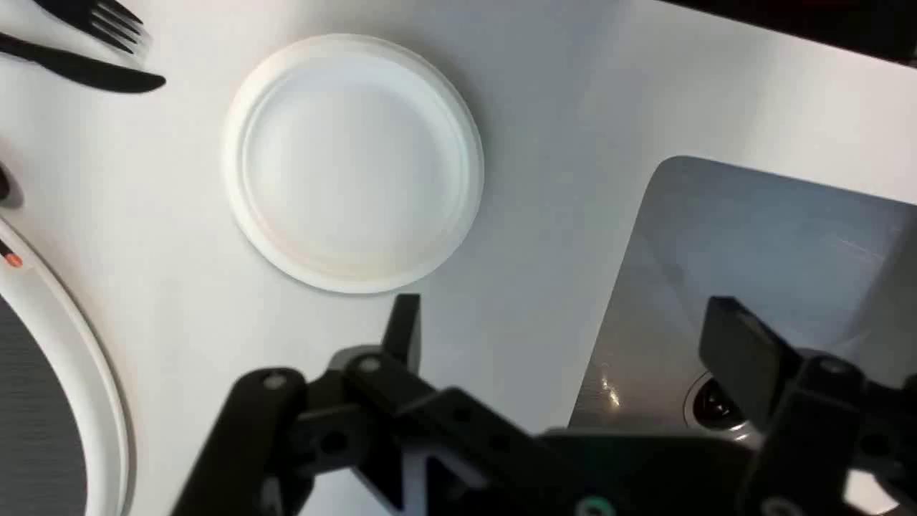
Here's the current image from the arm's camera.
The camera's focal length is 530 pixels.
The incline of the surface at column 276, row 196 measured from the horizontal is 9°.
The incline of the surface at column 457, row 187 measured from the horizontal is 23°.
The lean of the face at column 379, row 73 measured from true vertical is 63°.
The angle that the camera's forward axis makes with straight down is 19°.
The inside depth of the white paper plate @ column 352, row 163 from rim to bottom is 11 mm.
